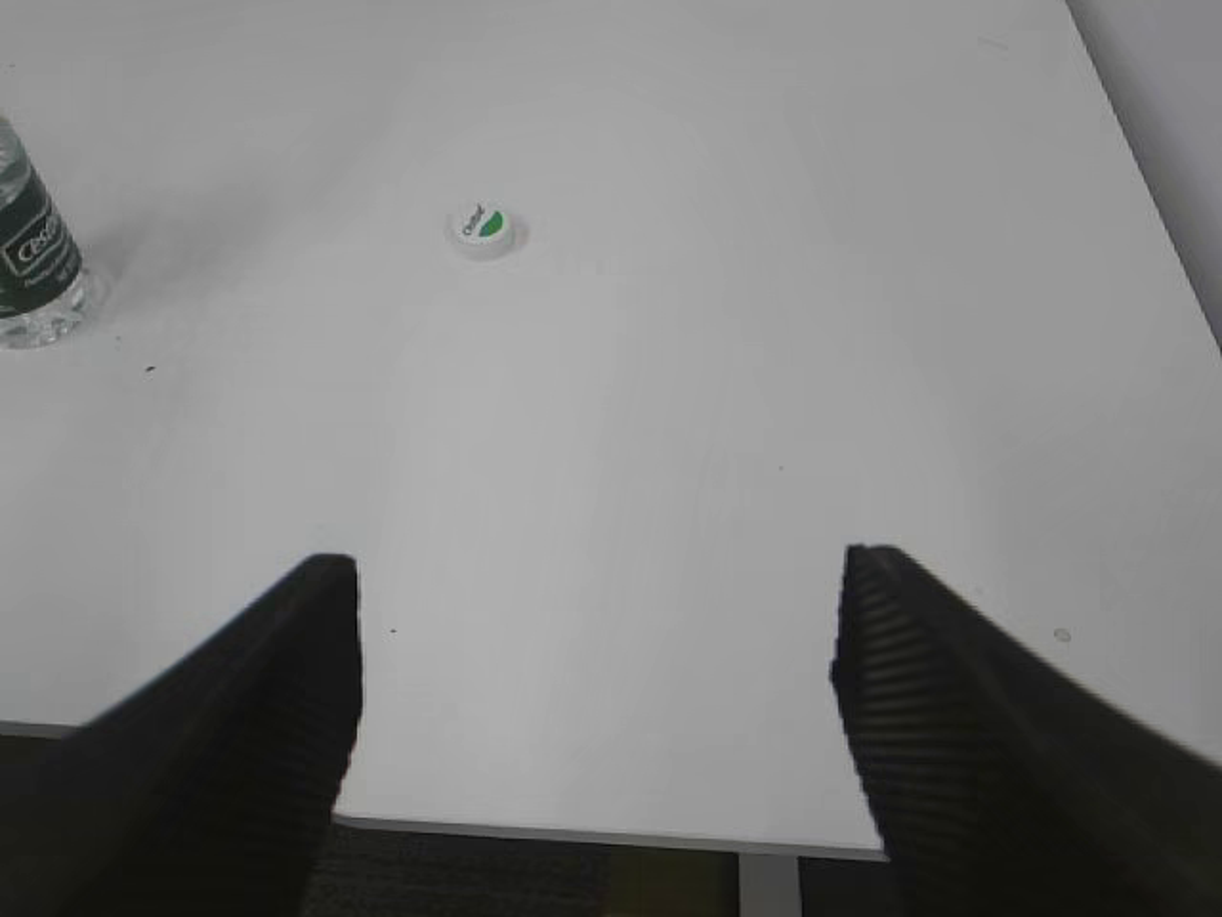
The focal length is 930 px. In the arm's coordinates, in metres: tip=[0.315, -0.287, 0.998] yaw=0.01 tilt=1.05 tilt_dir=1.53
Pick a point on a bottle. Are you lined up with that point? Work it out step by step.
Bottle: at (44, 277)
Spot straight below the gripper: (542, 914)
Gap right in the picture ~ -0.224 m
Gap up in the picture ~ 0.249 m
Picture right, in the arm's axes = (cos(yaw), sin(yaw)) = (cos(0.01), sin(0.01)) = (1.000, 0.010)
Picture up, in the arm's axes = (-sin(yaw), cos(yaw)) = (-0.010, 1.000)
Move = gap right * picture right + gap up * picture up = -0.224 * (1.000, 0.010) + 0.249 * (-0.010, 1.000) = (-0.226, 0.247) m
Target = tip + move = (0.315, -0.287) + (-0.226, 0.247) = (0.089, -0.040) m
Distance to move = sqrt((-0.226)**2 + 0.247**2) = 0.335 m
Lined up (within 0.02 m)? 0.335 >= 0.02, so no
